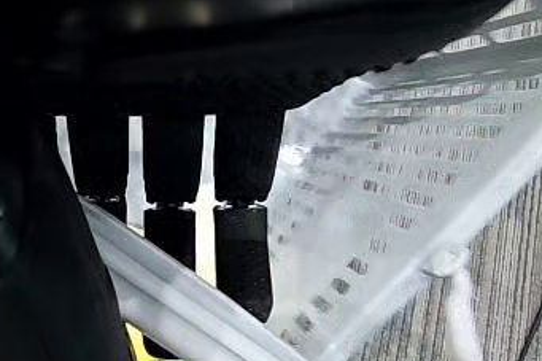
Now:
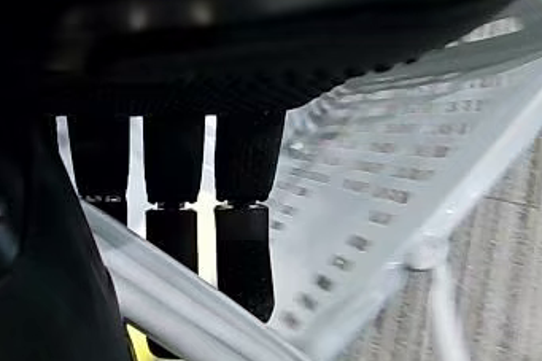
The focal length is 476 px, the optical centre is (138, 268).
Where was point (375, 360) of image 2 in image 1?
hidden
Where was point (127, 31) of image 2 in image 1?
on the gripper
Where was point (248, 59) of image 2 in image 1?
on the gripper
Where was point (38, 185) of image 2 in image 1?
on the gripper
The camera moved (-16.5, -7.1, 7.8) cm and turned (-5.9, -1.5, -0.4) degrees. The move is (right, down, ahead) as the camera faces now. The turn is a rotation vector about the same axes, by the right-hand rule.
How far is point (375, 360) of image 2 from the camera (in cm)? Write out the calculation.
Same point in image 1: hidden, so can't triangulate
Estimated depth ≈ 57.7 cm
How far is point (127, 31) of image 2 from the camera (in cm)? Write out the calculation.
Same point in image 1: it moves with the camera, so can't triangulate
Estimated depth ≈ 5.0 cm
